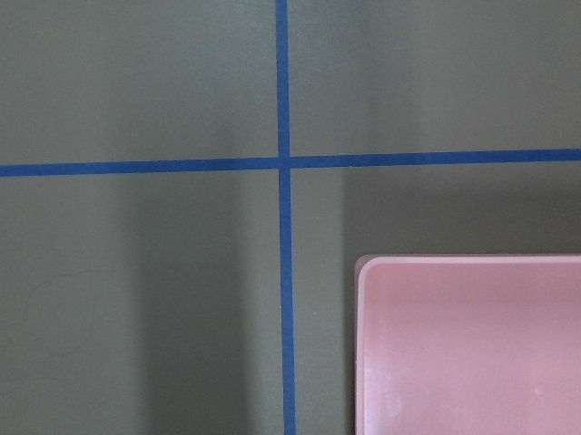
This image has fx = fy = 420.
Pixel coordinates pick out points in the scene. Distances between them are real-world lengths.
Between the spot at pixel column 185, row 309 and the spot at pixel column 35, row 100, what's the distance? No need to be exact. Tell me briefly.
Roughly 225 mm in a straight line.
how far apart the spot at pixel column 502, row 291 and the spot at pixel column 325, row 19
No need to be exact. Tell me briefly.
269 mm
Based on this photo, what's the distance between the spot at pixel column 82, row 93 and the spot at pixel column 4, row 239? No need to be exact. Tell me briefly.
I'd say 146 mm.
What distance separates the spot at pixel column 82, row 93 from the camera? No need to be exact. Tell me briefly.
363 mm, roughly.
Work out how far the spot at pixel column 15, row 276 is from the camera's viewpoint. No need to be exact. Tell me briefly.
It's about 368 mm away.
